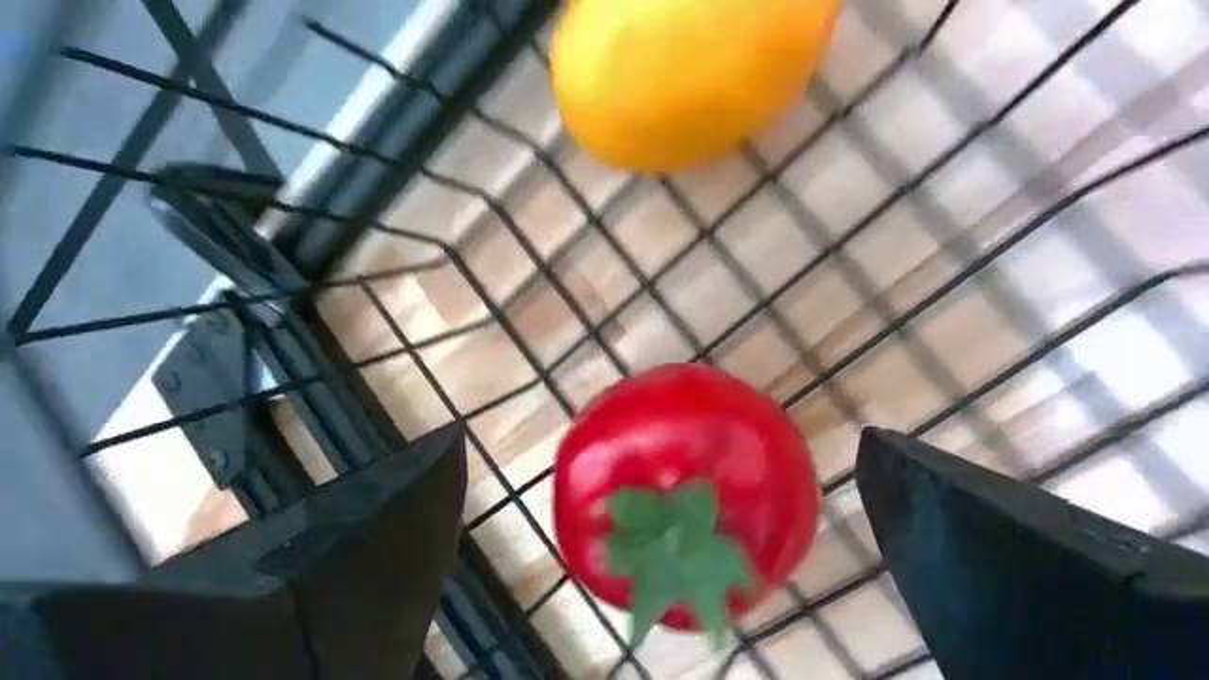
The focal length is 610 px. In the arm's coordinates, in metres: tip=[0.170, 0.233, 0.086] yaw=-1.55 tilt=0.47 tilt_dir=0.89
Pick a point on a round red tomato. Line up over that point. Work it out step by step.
Round red tomato: at (688, 495)
Going straight down, the gripper lands at: (710, 418)
Error right in the image: about -0.003 m
Error up in the image: about -0.017 m
Image right, in the arm's axes = (cos(yaw), sin(yaw)) = (cos(-1.55), sin(-1.55)) = (0.021, -1.000)
Image up, in the arm's axes = (-sin(yaw), cos(yaw)) = (1.000, 0.021)
Move = error right * image right + error up * image up = -0.003 * (0.021, -1.000) + (-0.017) * (1.000, 0.021) = (-0.017, 0.003) m
Target = tip + move = (0.170, 0.233) + (-0.017, 0.003) = (0.153, 0.236) m
Distance to move = sqrt((-0.017)^2 + 0.003^2) = 0.017 m
Lined up already (within 0.02 m)? 0.017 < 0.02, so yes
